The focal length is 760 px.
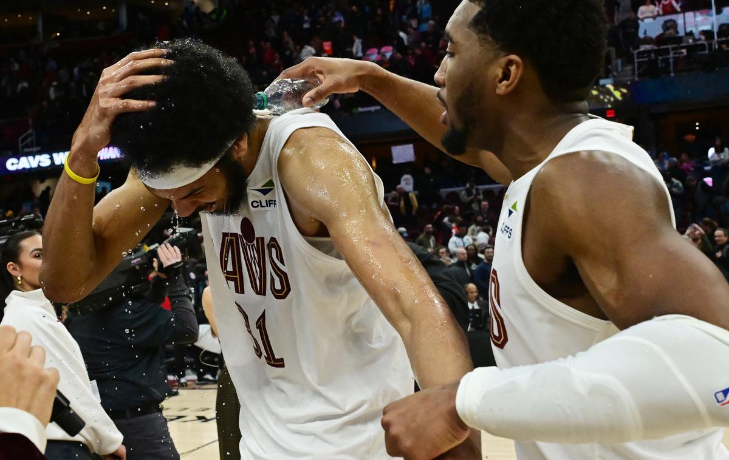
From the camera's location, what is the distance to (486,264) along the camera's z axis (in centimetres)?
1155

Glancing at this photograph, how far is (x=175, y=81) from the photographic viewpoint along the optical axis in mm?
2109

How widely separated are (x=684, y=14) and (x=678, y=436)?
642 inches

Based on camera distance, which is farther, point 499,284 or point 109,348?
point 109,348

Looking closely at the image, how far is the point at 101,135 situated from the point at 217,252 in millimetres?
555

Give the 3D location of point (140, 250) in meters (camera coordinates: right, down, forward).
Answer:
(-1.52, 0.14, 5.14)

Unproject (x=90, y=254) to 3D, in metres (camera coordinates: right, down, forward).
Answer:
(-0.91, 0.08, 2.53)

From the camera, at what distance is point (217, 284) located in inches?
101

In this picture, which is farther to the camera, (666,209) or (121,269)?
(121,269)

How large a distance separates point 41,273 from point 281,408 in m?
0.95

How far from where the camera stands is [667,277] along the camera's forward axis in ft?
4.23

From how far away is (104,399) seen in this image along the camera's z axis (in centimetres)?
487

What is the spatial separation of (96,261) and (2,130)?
21599 millimetres

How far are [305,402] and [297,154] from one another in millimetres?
760

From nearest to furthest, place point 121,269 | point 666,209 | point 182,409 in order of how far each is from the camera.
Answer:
point 666,209, point 121,269, point 182,409

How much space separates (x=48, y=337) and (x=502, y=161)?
9.91 ft

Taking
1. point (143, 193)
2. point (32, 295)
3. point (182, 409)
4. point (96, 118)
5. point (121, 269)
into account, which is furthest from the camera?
point (182, 409)

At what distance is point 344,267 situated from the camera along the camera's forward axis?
2.29 metres

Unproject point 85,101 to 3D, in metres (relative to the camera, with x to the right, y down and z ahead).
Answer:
(-7.38, -3.42, 20.08)

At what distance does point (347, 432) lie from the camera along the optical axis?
2264 millimetres

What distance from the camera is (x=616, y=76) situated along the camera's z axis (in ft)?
52.3

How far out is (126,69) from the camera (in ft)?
7.04

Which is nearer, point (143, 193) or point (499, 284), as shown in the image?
point (499, 284)
